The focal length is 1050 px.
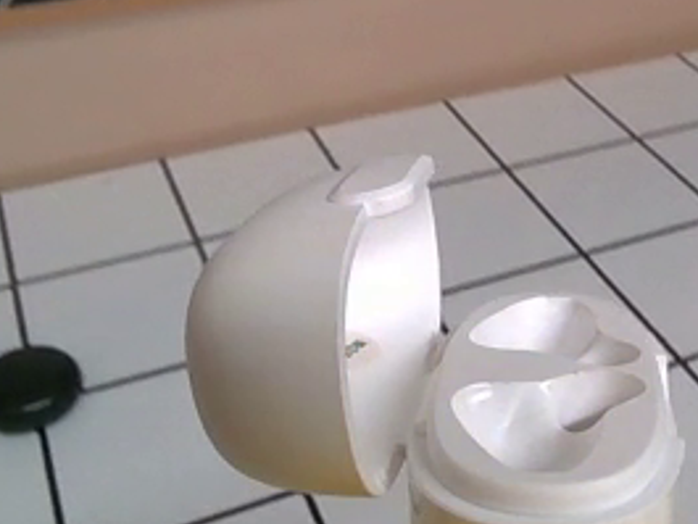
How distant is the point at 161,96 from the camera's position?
68.0cm

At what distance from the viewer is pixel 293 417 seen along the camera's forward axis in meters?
0.085

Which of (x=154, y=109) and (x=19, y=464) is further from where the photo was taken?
(x=154, y=109)

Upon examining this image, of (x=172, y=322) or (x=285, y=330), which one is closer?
(x=285, y=330)

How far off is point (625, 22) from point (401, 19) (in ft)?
0.613

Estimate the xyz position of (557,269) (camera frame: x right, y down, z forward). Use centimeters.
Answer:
(11.8, 0.5, 58.1)

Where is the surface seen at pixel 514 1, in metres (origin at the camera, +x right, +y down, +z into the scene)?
(0.118, -0.185, 0.728)

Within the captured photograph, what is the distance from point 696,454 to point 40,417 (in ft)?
0.990

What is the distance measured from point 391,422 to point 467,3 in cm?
65.4

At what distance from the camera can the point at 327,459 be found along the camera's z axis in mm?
87

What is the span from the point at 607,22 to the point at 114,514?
510mm

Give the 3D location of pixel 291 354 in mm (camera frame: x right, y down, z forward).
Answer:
(-4, 7, 83)

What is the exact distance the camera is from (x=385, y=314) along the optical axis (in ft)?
0.332

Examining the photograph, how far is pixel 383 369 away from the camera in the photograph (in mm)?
99

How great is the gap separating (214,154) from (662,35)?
36.2 cm

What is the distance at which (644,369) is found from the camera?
0.272ft

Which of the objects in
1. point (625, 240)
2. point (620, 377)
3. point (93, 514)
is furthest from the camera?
point (625, 240)

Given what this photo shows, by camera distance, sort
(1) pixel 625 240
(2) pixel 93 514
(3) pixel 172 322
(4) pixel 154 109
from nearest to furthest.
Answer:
1. (2) pixel 93 514
2. (3) pixel 172 322
3. (1) pixel 625 240
4. (4) pixel 154 109

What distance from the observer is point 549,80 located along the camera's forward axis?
76.8 centimetres

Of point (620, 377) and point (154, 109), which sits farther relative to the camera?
point (154, 109)

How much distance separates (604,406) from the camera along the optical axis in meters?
0.082

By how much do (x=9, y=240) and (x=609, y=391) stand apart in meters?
0.588

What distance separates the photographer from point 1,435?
1.659ft
